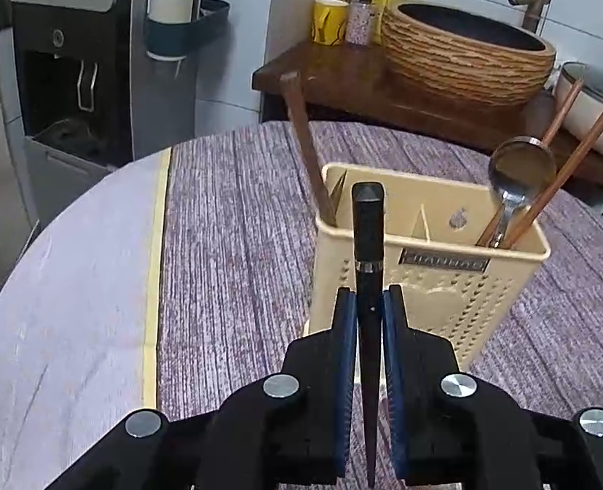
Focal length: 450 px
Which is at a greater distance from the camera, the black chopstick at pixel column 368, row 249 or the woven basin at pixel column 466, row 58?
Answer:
The more distant is the woven basin.
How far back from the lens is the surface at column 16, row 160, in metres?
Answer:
It's 0.870 m away.
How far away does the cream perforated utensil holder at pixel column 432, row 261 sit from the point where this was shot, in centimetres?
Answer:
It's 24.5 cm away.
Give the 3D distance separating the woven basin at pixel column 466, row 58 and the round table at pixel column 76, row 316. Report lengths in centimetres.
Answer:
~70.9 cm
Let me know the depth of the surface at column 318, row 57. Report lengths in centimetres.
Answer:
Looks like 92.1 cm.
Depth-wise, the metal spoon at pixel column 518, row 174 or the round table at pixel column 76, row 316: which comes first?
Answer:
The metal spoon sits closer.
